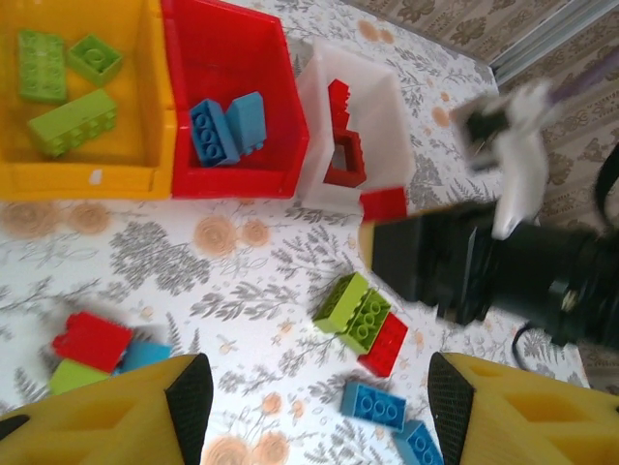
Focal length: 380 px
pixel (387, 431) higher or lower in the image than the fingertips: Lower
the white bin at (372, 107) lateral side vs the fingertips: Right
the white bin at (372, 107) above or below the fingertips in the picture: Above
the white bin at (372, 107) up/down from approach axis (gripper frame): 0.7 cm up
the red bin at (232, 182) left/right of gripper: Left
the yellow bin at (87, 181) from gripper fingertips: 26.4 cm
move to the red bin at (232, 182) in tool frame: 7.6 cm left, then 3.6 cm down, then 25.8 cm forward
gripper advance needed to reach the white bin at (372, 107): 43.2 cm
